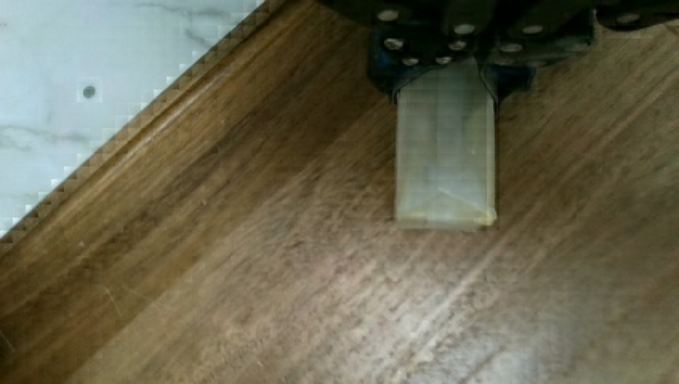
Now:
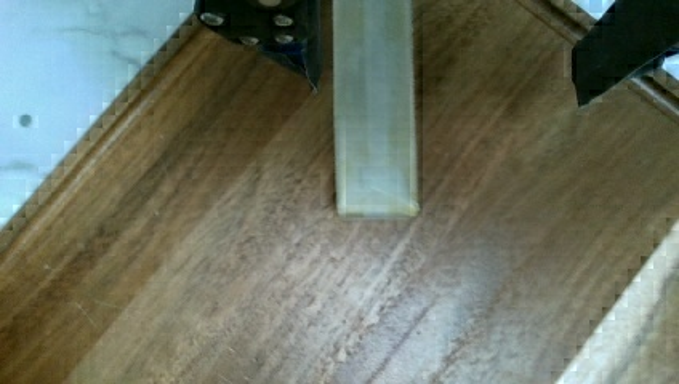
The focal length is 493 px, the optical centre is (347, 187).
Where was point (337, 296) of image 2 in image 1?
[387, 323]
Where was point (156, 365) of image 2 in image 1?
[176, 367]
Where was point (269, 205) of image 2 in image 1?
[325, 209]
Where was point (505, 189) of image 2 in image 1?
[606, 226]
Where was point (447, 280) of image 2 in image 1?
[523, 325]
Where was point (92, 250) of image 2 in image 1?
[130, 233]
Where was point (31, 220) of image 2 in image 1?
[74, 193]
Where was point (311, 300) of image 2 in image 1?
[357, 322]
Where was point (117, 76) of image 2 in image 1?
[187, 55]
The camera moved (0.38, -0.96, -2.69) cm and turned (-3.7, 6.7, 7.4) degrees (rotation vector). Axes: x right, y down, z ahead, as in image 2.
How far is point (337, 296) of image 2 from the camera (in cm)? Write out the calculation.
Same point in image 1: (387, 323)
Lens distortion: small
Without the rotation = (387, 323) rotated by (3.7, -6.7, -7.4) degrees = (344, 286)
Disparity in y = 286 - 296 = -10 px
Pixels from centre = 286 - 187 = 99 px
Depth = (focal length · move down - pixels from centre · move ahead) / disparity = (493 · (-0.96) - 99 · (-2.69)) / (-10) = (-473.28 - (-266.31)) / (-10) = -206.97 / (-10) = 20.7 cm
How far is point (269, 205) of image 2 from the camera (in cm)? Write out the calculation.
Same point in image 1: (325, 209)
Lens distortion: small
Without the rotation = (325, 209) rotated by (3.7, -6.7, -7.4) degrees = (268, 184)
Disparity in y = 184 - 205 = -21 px
Pixels from centre = 184 - 187 = -3 px
Depth = (focal length · move down - pixels from centre · move ahead) / disparity = (493 · (-0.96) - (-3) · (-2.69)) / (-21) = (-473.28 - 8.07) / (-21) = -481.35 / (-21) = 22.9 cm
